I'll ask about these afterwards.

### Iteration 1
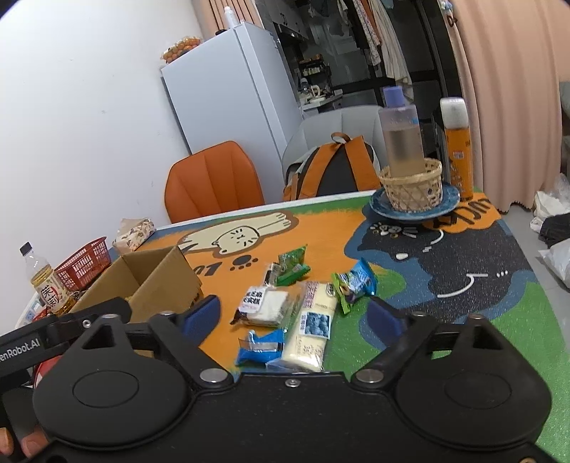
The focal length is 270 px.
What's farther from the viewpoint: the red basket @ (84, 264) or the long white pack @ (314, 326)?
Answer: The red basket.
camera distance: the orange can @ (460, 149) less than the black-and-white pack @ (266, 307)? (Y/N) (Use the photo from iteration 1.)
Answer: N.
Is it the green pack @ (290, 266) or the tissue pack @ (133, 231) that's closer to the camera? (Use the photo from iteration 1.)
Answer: The green pack.

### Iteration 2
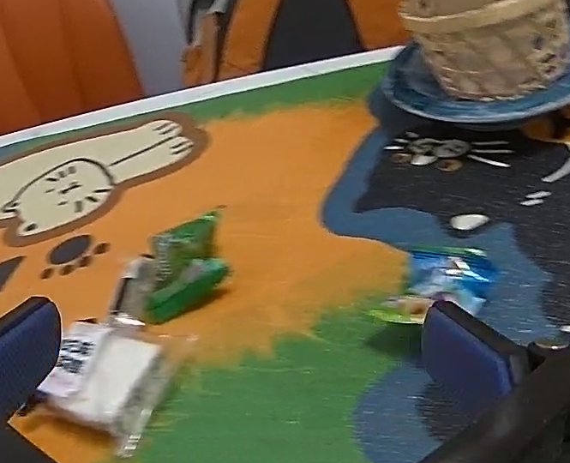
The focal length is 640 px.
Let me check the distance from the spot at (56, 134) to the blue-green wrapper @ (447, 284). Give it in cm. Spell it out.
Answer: Fifty centimetres.
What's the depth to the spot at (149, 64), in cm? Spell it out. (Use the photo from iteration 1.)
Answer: One hundred six centimetres.
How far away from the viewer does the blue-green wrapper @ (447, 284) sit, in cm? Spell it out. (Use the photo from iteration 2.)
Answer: Twenty-seven centimetres.
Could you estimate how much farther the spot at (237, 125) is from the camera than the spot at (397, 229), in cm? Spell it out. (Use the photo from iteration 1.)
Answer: Seventy-seven centimetres.
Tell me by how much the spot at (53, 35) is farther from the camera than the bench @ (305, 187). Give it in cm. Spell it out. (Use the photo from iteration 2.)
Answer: Seventy centimetres.
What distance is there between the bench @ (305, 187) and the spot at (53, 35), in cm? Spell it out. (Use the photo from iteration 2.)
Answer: Ninety centimetres.
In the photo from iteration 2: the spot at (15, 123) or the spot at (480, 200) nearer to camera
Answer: The spot at (480, 200).
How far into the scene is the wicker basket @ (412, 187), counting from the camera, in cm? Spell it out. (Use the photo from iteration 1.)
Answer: Thirty-seven centimetres.
